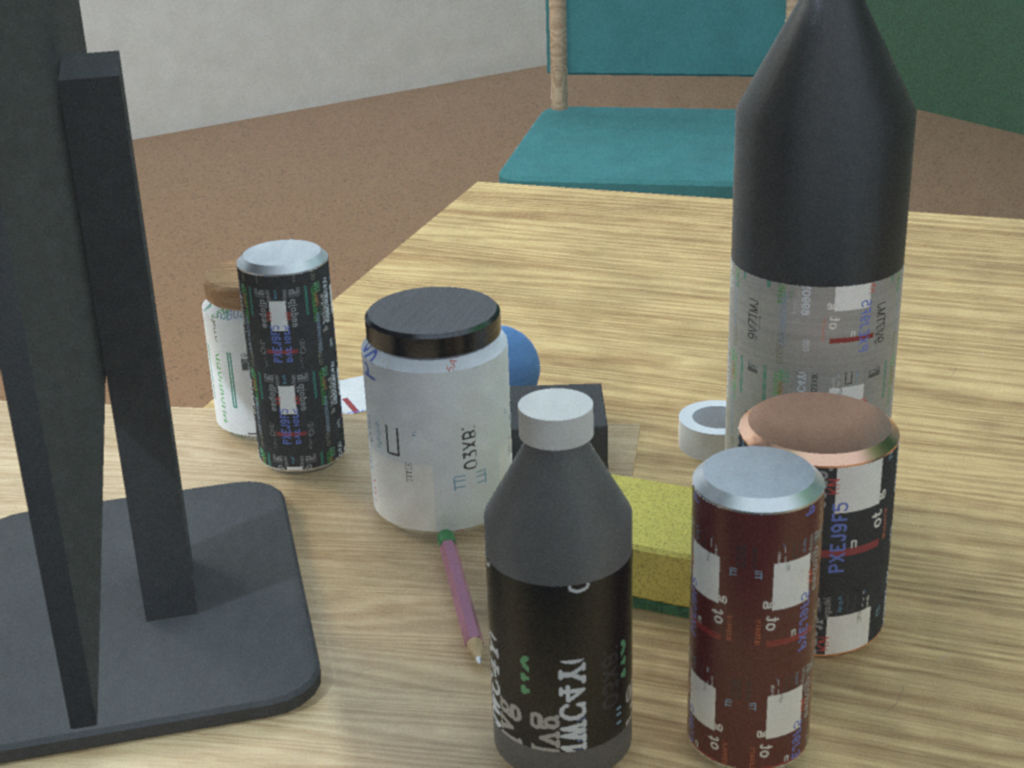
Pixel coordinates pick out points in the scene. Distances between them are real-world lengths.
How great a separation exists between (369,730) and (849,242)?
0.32 meters

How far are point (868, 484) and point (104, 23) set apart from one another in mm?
3721

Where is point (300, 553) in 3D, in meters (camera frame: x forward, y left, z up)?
(0.798, 0.116, -0.093)

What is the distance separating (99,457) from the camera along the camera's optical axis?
58.9 centimetres

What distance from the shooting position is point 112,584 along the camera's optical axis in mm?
757

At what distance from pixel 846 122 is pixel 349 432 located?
0.39 m

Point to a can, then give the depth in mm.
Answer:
(753, 605), 585 mm

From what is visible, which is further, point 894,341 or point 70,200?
point 894,341

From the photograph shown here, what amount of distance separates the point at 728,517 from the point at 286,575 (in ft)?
0.92

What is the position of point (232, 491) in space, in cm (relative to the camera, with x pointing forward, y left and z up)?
(84.5, 16.2, -6.2)

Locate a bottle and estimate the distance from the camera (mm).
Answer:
(560,594), 582 mm

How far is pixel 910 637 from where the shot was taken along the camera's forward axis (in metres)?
0.71

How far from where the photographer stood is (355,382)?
3.299 ft

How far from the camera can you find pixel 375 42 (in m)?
4.48

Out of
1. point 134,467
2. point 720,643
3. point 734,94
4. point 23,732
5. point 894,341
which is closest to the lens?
point 720,643

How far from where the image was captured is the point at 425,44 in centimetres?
457.9

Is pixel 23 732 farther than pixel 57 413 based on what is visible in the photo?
Yes

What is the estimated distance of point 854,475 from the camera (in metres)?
0.65

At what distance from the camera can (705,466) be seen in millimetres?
595
